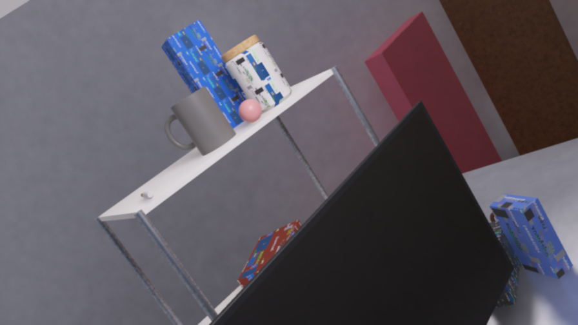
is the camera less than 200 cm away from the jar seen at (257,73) Yes.
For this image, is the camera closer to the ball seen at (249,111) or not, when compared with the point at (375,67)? Yes.
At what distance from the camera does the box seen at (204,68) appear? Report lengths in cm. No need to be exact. It's roughly 98 cm from the lens.
